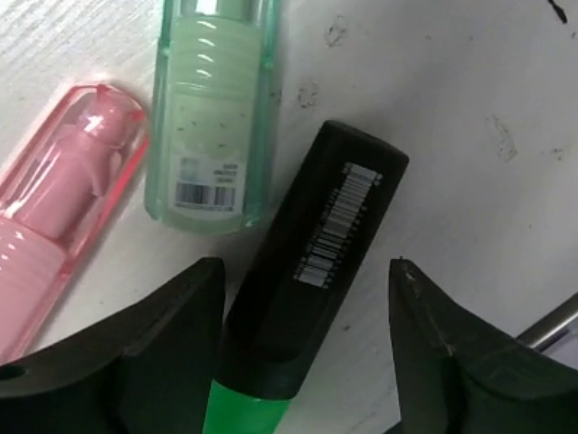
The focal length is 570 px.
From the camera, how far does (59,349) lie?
88mm

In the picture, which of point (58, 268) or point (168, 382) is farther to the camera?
point (58, 268)

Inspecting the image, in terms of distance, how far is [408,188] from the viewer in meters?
0.149

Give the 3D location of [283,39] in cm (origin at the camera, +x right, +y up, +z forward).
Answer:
(-0.1, 4.1, 13.2)

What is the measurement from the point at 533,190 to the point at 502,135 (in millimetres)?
20

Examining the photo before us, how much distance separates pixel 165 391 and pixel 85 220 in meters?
0.055

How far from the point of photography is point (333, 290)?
139 mm

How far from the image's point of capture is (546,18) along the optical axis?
0.442 ft

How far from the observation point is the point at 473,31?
0.134m

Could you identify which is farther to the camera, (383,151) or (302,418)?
(302,418)

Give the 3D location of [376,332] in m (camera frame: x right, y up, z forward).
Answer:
(0.026, -0.034, 0.166)

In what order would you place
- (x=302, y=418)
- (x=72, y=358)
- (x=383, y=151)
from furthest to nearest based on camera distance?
(x=302, y=418), (x=383, y=151), (x=72, y=358)

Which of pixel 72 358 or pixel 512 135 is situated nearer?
pixel 72 358

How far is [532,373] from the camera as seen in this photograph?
7.1 cm

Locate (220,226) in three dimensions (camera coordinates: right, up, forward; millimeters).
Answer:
(-16, -2, 135)

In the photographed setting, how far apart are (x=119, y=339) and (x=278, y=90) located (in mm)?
71

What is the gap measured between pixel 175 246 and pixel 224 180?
29 millimetres

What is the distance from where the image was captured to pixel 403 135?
14.3cm

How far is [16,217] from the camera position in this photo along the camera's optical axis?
0.441ft

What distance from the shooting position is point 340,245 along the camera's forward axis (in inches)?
5.34

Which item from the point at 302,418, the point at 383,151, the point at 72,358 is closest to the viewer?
the point at 72,358

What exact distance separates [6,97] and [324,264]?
82 millimetres

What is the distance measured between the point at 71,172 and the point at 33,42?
0.097 ft
